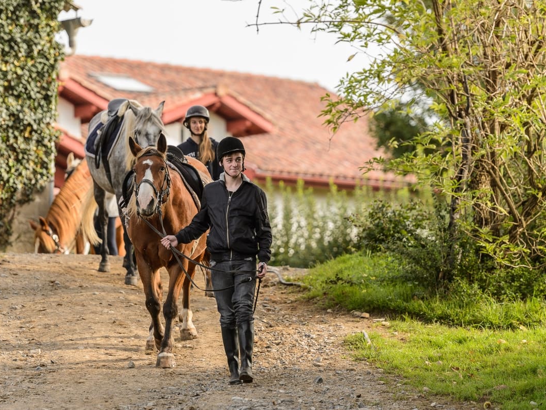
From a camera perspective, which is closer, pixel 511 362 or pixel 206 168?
pixel 511 362

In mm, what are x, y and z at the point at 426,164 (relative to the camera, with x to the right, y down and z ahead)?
(1689, -441, 17865)

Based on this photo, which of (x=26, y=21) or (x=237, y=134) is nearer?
(x=26, y=21)

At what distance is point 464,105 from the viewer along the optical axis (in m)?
18.7

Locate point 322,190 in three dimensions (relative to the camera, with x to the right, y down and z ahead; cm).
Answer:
(141, -42, 4585)

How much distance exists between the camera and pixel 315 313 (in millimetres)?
19924

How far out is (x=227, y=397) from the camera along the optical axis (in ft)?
41.0

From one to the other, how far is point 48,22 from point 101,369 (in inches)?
697

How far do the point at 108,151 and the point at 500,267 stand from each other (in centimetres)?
541

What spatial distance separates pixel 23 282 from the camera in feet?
68.8

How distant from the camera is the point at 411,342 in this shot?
1650 cm

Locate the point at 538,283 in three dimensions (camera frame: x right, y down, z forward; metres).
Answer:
(3.06, 0.90, 18.68)

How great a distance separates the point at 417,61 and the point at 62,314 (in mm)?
4834

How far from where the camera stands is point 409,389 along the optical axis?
13308 mm

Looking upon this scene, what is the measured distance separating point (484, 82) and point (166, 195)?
232 inches

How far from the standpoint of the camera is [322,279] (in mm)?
22440

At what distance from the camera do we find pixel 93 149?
73.9 ft

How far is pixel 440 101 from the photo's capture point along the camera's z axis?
21.1 meters

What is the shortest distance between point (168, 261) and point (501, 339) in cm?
359

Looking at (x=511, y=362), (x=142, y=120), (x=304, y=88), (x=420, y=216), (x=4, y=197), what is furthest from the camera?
(x=304, y=88)

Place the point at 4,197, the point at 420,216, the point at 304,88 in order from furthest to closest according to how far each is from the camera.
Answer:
1. the point at 304,88
2. the point at 4,197
3. the point at 420,216

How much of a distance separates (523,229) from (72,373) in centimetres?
678
